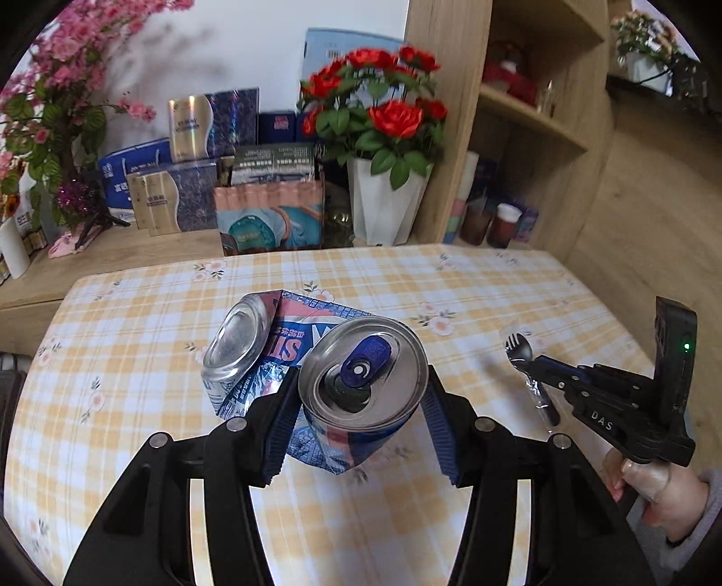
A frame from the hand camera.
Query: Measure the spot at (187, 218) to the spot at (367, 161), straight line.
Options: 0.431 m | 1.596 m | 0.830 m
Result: 0.431 m
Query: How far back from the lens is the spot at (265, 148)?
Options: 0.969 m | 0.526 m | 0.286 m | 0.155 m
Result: 0.526 m
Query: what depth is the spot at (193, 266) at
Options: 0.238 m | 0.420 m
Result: 0.420 m
